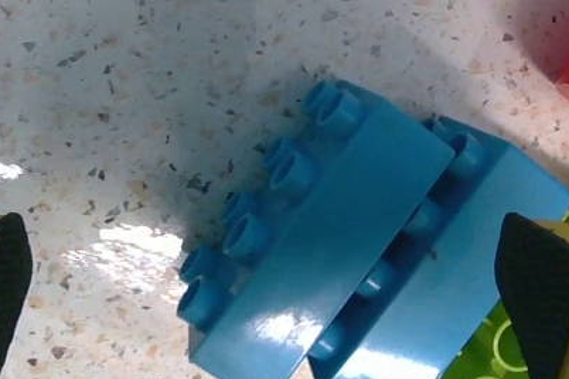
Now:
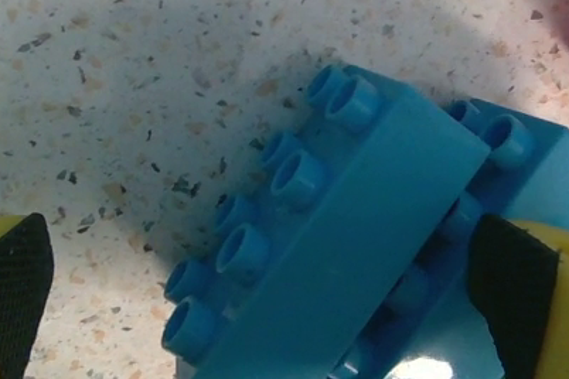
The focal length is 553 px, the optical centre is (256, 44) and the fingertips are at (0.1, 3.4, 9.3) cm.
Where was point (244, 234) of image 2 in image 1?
[246, 222]
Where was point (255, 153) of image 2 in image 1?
[258, 156]
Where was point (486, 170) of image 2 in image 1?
[444, 178]
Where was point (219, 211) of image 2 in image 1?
[226, 206]
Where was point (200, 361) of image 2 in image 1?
[208, 329]
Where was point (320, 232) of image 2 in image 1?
[310, 220]
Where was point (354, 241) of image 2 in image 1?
[339, 228]
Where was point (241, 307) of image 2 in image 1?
[243, 285]
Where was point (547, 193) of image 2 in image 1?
[494, 200]
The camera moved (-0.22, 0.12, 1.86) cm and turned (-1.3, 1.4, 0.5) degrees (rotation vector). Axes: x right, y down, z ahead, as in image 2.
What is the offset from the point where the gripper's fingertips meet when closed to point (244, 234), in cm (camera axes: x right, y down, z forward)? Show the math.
In image 1: (246, 222)
Lens distortion: small
Without the rotation = (246, 222) rotated by (1.3, -1.4, -0.5) degrees = (234, 209)
Disparity in y = 209 − 234 = -25 px
Pixels from centre = 209 − 44 = 165 px
Depth = (focal length × move down − pixels from centre × move ahead) ÷ disparity = (553 × 0.12 − 165 × 1.86) ÷ (-25) = (66.36 − 306.9) ÷ (-25) = -240.54 ÷ (-25) = 9.6 cm
Right of the camera = (x − centre x) × depth ÷ focal length = (244 − 256) × 9.6 ÷ 553 = -0.2 cm
Down from the camera = (y − centre y) × depth ÷ focal length = (234 − 44) × 9.6 ÷ 553 = 3.3 cm
Offset = (right, down, depth) − fingertips = (-0.2, 3.3, 9.6) − (0.1, 3.4, 9.3) = (-0.3, -0.1, 0.3) cm
Would the fingertips close on that exact spot? yes
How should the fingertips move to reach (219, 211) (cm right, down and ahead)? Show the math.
In image 1: (226, 206)
Lens distortion: small
Without the rotation = (226, 206) rotated by (1.3, -1.4, -0.5) degrees = (214, 193)
Disparity in y = 193 − 211 = -18 px
Pixels from centre = 193 − 44 = 149 px
Depth = (focal length × move down − pixels from centre × move ahead) ÷ disparity = (553 × 0.12 − 149 × 1.86) ÷ (-18) = (66.36 − 277.14) ÷ (-18) = -210.78 ÷ (-18) = 11.7 cm
Right of the camera = (x − centre x) × depth ÷ focal length = (219 − 256) × 11.7 ÷ 553 = -0.8 cm
Down from the camera = (y − centre y) × depth ÷ focal length = (211 − 44) × 11.7 ÷ 553 = 3.5 cm
Offset = (right, down, depth) − fingertips = (-0.8, 3.5, 11.7) − (0.1, 3.4, 9.3) = (-0.9, 0.1, 2.4) cm
Would the fingertips close on that exact spot? no
